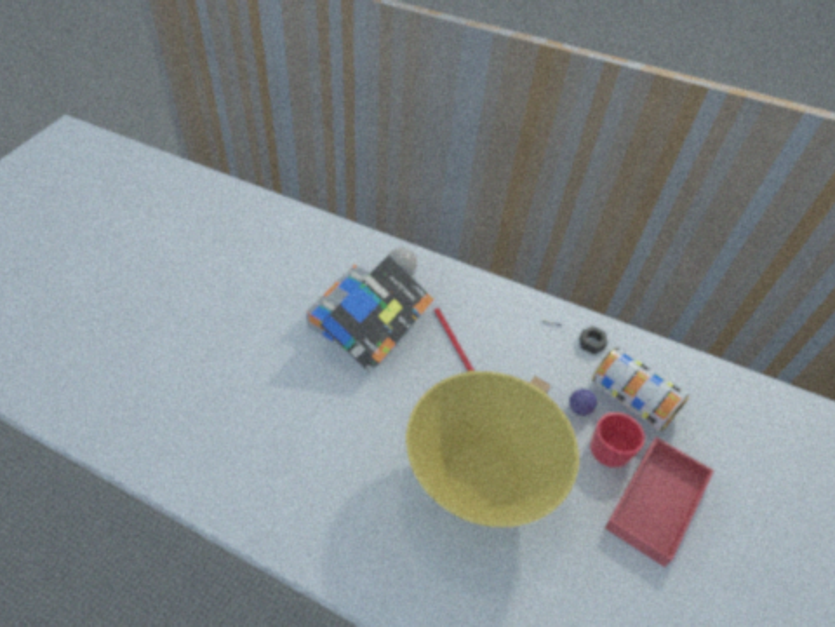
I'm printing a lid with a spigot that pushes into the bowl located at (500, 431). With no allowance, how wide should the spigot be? 20.7 cm.
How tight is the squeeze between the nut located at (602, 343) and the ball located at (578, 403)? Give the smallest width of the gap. 8.8 cm.
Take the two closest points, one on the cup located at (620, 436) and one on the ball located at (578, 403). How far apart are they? 2.1 cm.
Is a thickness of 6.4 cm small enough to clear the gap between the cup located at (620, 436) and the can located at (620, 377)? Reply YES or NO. NO.
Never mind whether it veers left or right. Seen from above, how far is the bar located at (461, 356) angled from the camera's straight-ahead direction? 28°.
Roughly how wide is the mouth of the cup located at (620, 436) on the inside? 5.8 cm.
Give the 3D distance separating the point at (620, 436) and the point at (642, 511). 11.1 cm.
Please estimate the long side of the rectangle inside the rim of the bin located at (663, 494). 14.5 cm.
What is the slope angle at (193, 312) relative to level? 0°.
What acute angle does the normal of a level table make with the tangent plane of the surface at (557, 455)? 28°.
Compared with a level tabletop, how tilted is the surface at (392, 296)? 26°.
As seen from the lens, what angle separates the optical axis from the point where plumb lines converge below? 39°.
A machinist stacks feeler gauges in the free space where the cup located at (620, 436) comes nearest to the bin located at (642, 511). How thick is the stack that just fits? 1.0 cm.
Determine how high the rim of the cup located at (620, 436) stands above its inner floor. 4.3 cm.
